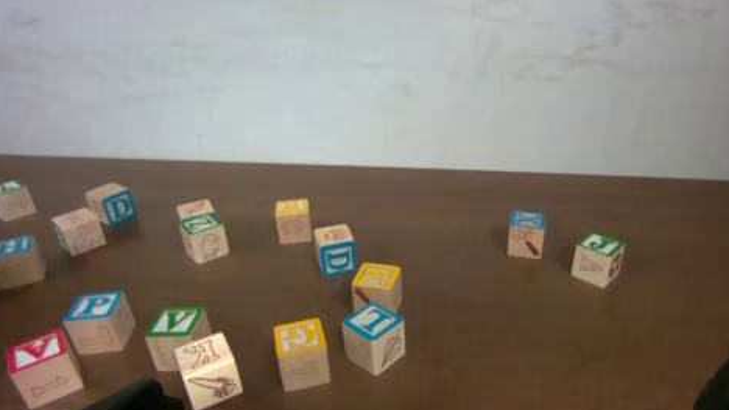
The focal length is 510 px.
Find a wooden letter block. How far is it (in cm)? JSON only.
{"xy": [299, 337], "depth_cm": 32.8}
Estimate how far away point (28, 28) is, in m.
0.614
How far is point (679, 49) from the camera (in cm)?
54.8
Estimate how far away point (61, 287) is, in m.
0.429
